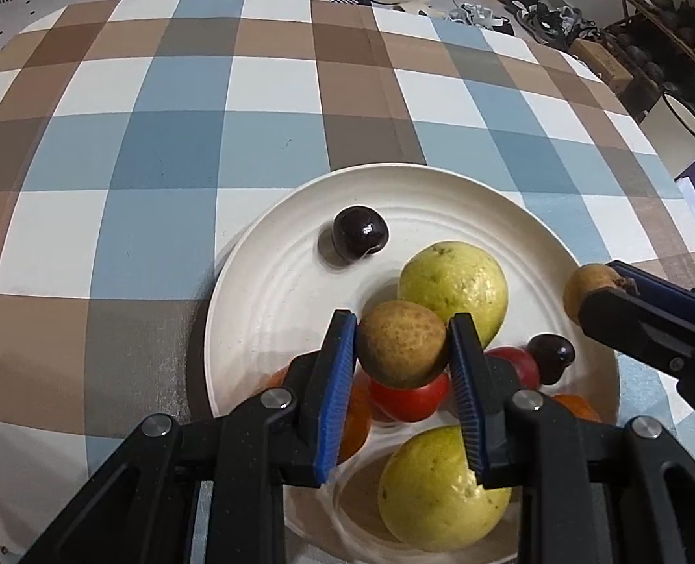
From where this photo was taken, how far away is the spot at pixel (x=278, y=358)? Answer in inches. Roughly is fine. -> ~7in
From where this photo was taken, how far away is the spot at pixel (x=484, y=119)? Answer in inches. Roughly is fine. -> ~11in
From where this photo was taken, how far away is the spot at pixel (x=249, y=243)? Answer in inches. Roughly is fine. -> ~7in
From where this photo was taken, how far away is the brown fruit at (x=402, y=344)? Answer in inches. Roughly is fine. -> ~4in
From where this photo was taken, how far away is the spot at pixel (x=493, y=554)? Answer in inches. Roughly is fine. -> ~5in
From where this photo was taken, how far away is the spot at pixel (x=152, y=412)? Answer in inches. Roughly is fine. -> ~6in
